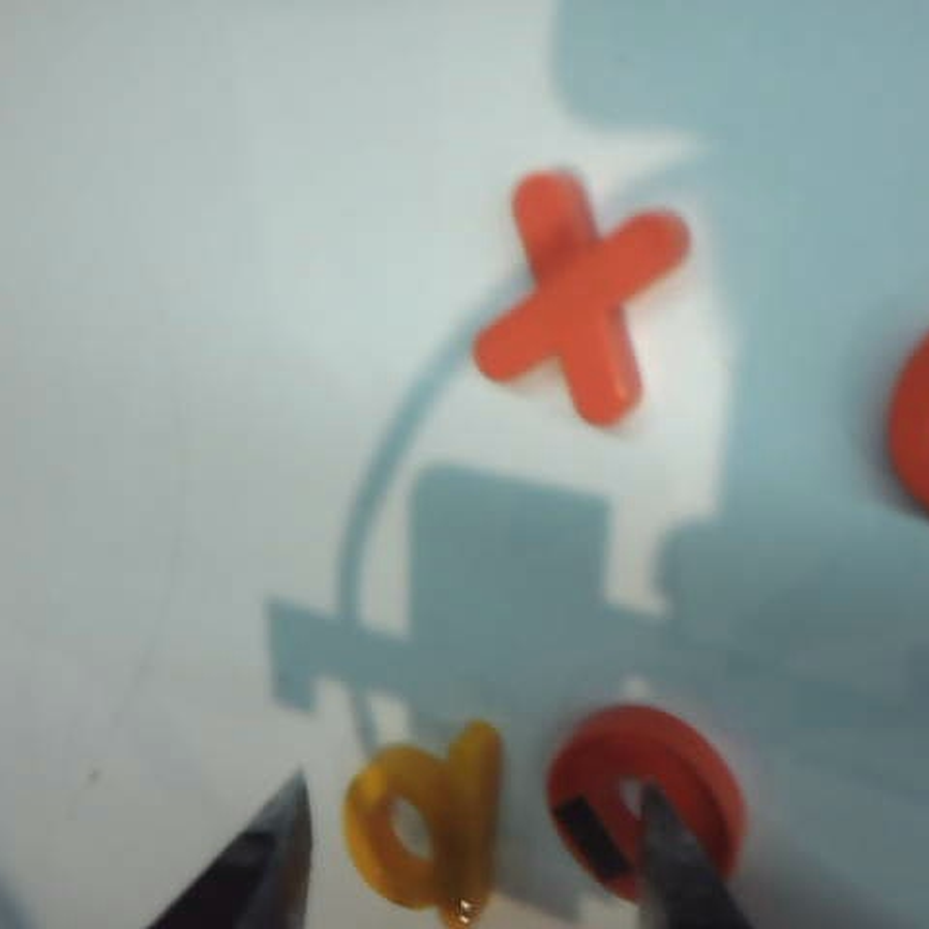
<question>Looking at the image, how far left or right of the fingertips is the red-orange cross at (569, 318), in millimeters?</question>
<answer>Just about 10 millimeters to the right.</answer>
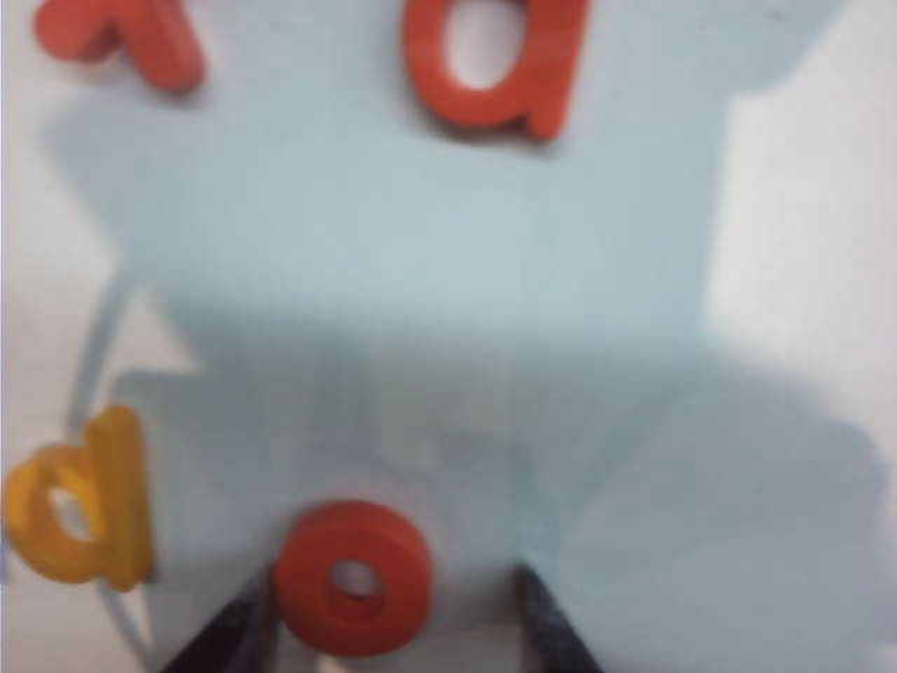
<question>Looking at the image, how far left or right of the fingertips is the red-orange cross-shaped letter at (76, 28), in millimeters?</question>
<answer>Just about 38 millimeters to the left.</answer>
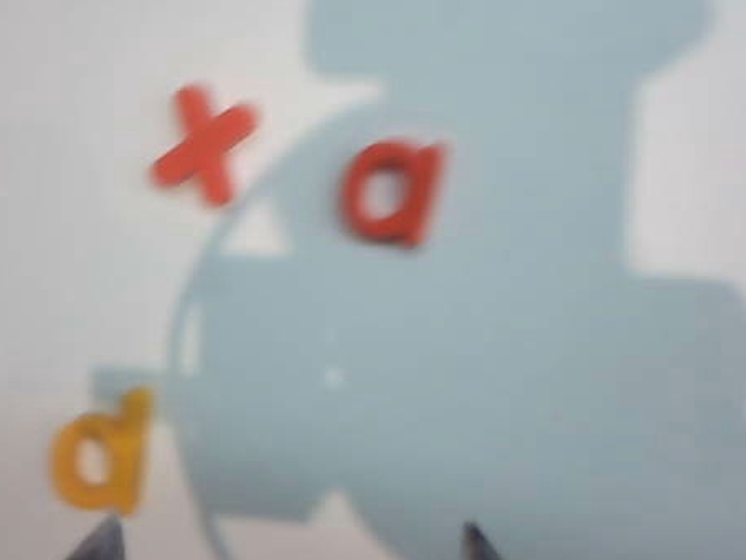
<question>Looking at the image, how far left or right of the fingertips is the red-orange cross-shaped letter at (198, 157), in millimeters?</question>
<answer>Just about 31 millimeters to the left.</answer>
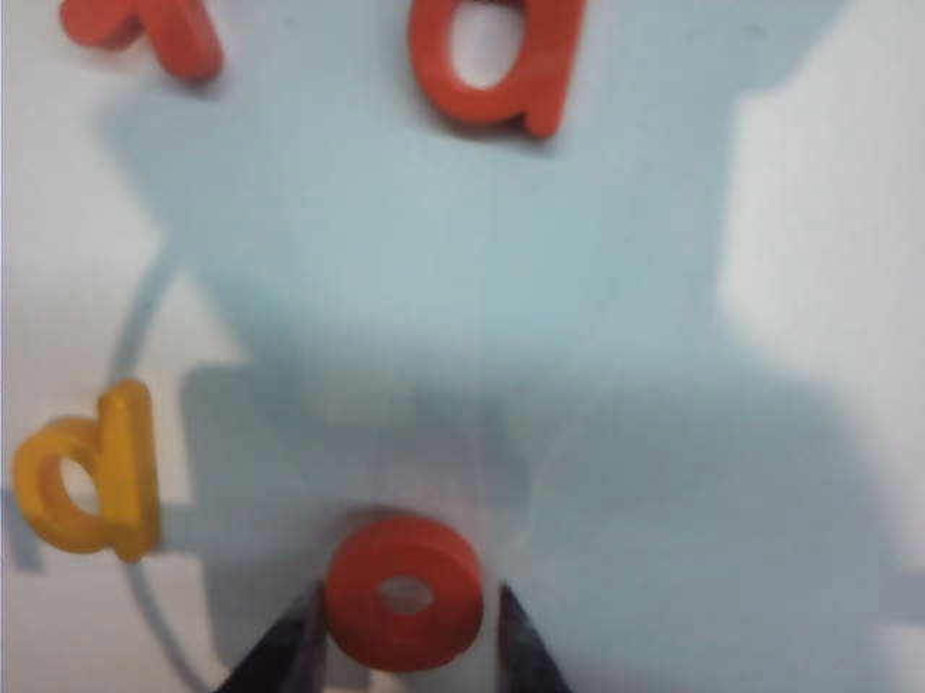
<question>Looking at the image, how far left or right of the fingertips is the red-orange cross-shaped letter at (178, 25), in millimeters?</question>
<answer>Just about 30 millimeters to the left.</answer>
